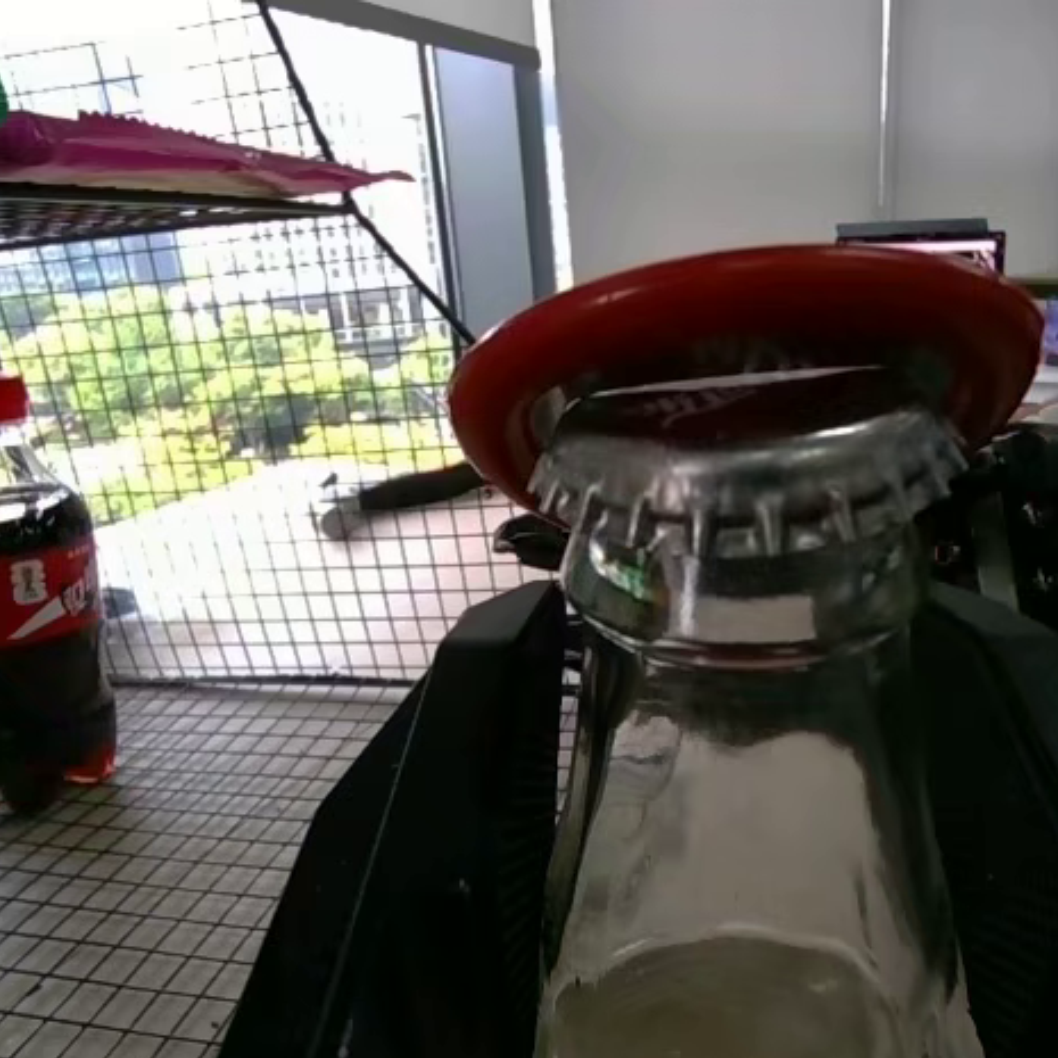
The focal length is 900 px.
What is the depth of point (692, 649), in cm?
7.9
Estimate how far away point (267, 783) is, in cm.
32.1
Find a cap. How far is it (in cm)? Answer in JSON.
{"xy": [758, 467], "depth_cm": 6.8}
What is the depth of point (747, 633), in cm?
7.7
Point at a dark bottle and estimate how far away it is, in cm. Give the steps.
Pixel: (19, 722)
Opposite edges: (4, 374), (19, 809)
Size in pixels = sqrt((19 - 4)^2 + (809 - 374)^2) = 435 px
Actual size: about 15.6 cm
Distance from the camera = focal length * actual size / size in pixels = 900 * 15.6 / 435 = 32.3 cm
